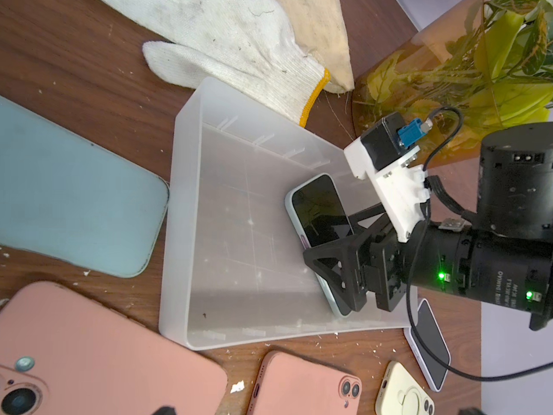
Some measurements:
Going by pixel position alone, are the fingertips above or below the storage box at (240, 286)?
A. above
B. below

B

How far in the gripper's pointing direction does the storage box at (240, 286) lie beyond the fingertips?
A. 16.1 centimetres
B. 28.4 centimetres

A

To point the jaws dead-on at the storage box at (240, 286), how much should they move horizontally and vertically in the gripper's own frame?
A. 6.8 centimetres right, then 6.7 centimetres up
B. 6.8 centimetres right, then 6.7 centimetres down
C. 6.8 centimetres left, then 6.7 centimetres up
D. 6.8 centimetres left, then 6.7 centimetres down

D

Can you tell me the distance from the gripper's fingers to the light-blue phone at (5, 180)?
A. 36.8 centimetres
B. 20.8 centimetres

B

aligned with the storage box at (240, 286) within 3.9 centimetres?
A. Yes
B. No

B

